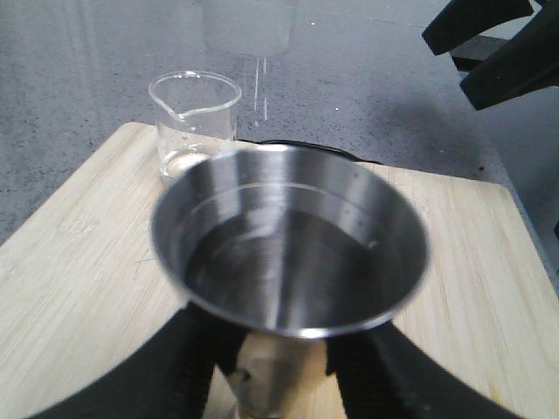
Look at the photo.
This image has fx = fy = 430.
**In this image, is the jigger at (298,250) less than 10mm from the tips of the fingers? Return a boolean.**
False

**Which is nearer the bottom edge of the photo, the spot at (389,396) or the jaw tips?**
The spot at (389,396)

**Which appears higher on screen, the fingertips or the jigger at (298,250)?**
The jigger at (298,250)

